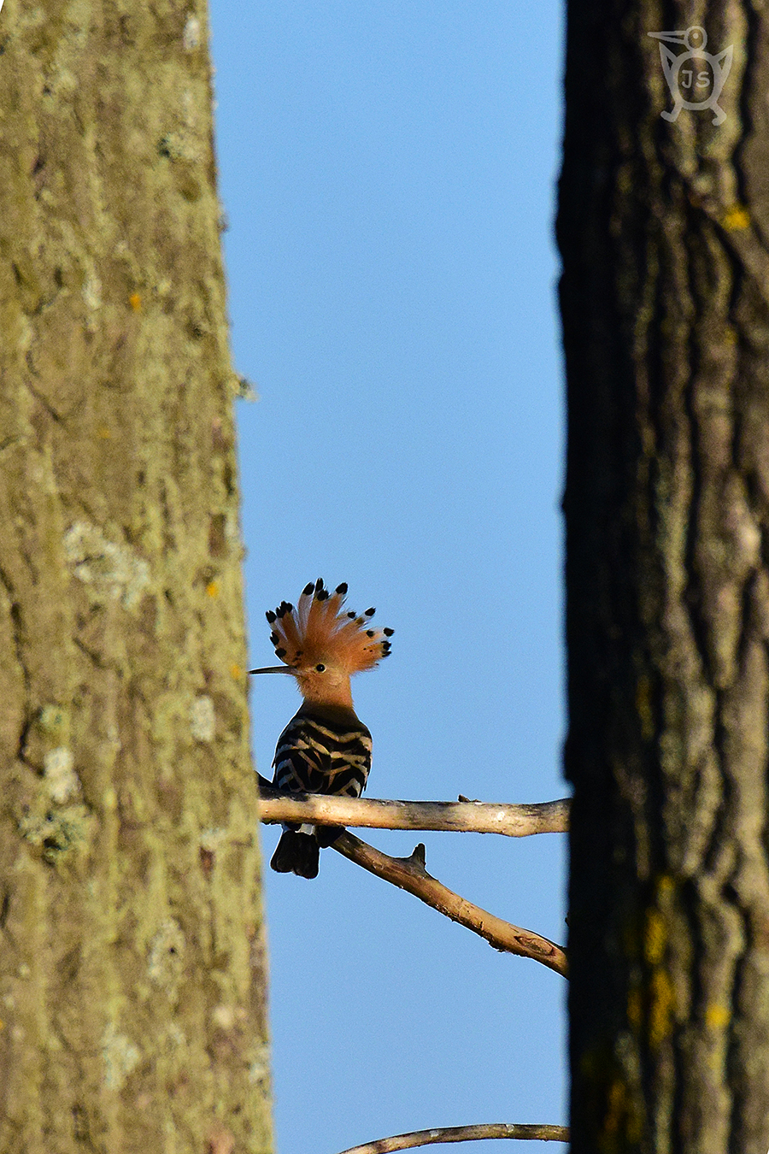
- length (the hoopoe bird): 1 ft
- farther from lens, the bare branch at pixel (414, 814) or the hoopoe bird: The hoopoe bird
